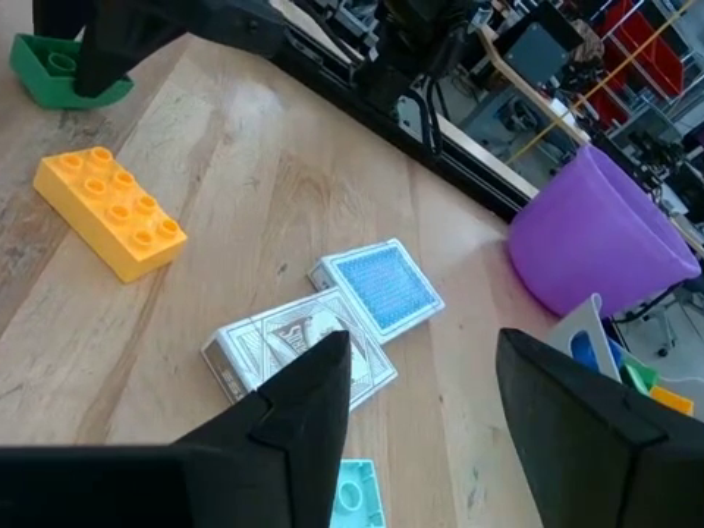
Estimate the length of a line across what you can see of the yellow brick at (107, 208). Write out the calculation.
Real size ~ 3.6 cm
Edges: (79, 235), (136, 181)
Size in pixels = sqrt((136 - 79)**2 + (235 - 181)**2) = 79 px
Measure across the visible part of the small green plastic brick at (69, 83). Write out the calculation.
Real size ~ 3.5 cm
Edges: (66, 107), (75, 42)
Size in pixels = sqrt((75 - 66)**2 + (107 - 42)**2) = 66 px
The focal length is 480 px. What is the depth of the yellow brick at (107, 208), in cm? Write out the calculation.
Distance = focal length * real size / size in pixels = 480 * 3.6 / 79 = 21.9 cm
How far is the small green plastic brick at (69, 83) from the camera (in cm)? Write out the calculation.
Distance = focal length * real size / size in pixels = 480 * 3.5 / 66 = 25.5 cm
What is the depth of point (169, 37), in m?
0.240
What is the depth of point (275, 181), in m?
0.343
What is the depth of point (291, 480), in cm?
6.0
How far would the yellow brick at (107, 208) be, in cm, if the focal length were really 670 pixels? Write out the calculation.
Distance = focal length * real size / size in pixels = 670 * 3.6 / 79 = 30.5 cm
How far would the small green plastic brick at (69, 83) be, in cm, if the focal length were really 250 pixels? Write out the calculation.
Distance = focal length * real size / size in pixels = 250 * 3.5 / 66 = 13.3 cm
